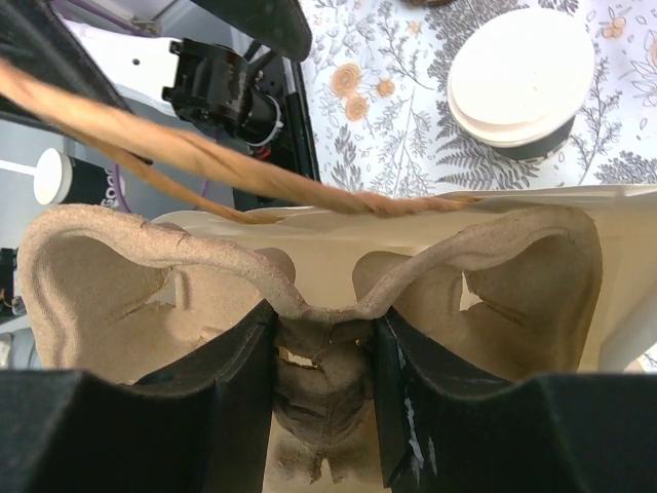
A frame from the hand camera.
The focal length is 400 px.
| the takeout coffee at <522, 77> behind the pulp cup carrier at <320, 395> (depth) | 6 inches |
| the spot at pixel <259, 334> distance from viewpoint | 4 inches |
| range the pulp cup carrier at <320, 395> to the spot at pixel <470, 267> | 2 inches |
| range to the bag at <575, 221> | 5 inches |
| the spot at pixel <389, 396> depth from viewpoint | 4 inches |
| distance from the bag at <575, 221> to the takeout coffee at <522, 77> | 7 inches |
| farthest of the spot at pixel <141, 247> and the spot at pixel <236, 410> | the spot at pixel <141, 247> |
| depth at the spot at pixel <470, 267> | 5 inches |
